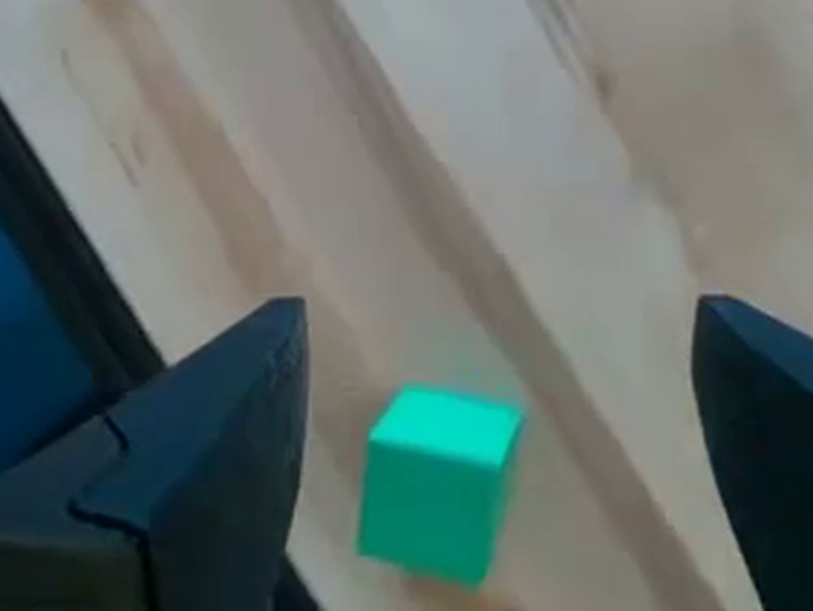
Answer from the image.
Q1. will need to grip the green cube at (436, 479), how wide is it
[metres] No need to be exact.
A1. 0.03 metres or so.

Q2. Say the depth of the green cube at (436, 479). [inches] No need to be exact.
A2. I'd estimate 8 inches.

